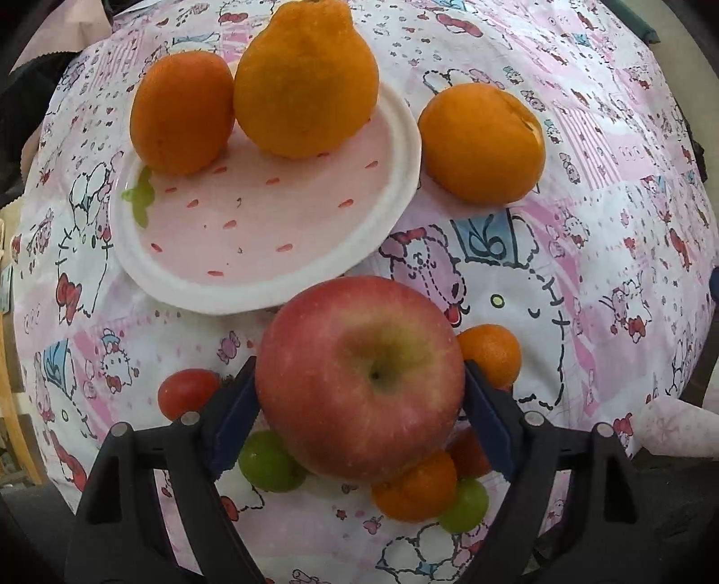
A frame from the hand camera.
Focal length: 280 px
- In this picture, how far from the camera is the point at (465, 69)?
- It's roughly 184 mm from the lens.
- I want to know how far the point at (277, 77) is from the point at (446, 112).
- Just about 90 mm.
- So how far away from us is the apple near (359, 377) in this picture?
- About 81 mm.
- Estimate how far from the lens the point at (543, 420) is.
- I'd say 64 mm.
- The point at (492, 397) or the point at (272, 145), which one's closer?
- That's the point at (492, 397).
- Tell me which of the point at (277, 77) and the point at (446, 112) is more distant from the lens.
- The point at (446, 112) is farther.
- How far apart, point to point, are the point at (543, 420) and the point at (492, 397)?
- Close to 21 mm.
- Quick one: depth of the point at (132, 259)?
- Maybe 113 mm.
